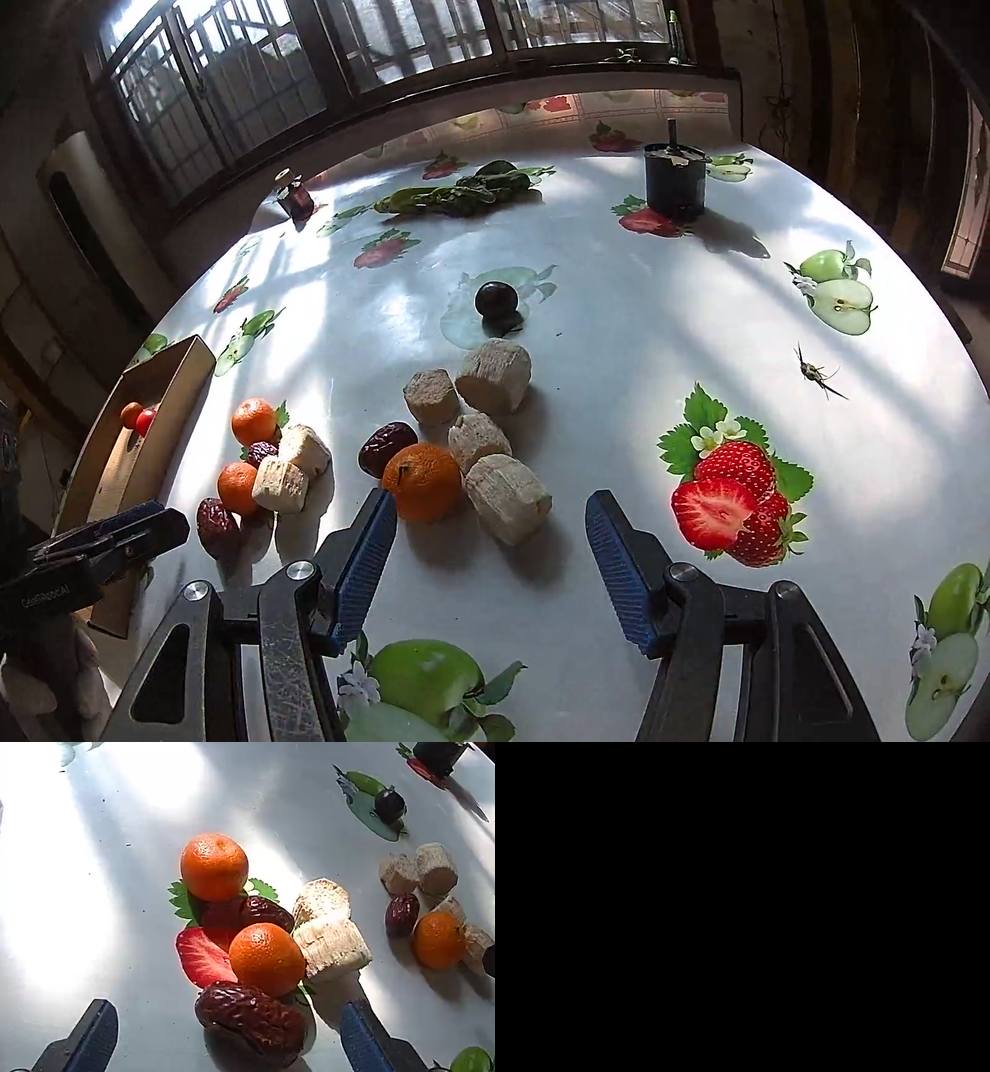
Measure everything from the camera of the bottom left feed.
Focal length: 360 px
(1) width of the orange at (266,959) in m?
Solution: 0.028 metres
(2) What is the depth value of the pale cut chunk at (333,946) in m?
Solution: 0.153 metres
